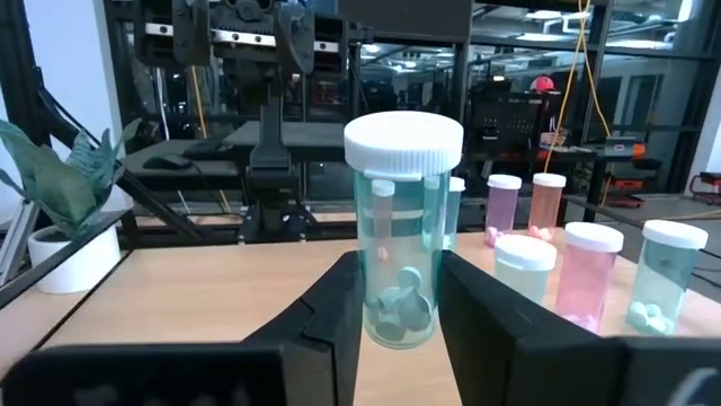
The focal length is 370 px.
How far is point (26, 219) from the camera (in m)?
0.56
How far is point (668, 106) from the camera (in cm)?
404.1
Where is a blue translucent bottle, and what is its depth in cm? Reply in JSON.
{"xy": [401, 142], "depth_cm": 7.6}
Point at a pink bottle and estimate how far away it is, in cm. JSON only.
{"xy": [594, 241], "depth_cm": 18.4}
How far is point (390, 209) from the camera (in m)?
0.08
